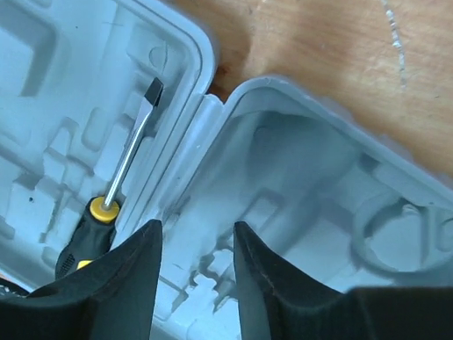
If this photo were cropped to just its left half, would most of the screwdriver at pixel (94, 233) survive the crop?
yes
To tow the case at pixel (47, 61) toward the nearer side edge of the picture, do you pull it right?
no
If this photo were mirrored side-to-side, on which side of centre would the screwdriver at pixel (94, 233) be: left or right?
right
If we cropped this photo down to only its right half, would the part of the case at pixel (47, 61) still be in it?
no
